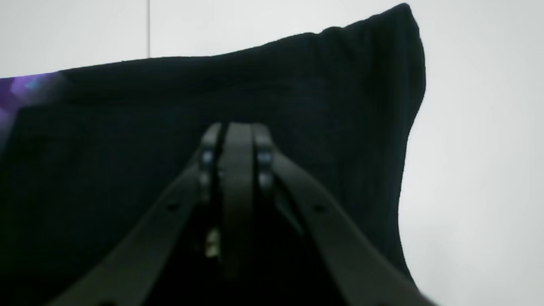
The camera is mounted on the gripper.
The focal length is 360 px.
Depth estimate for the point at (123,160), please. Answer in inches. 6.9
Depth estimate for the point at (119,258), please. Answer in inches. 2.6
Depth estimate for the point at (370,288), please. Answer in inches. 2.5
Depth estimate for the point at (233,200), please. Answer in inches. 3.6
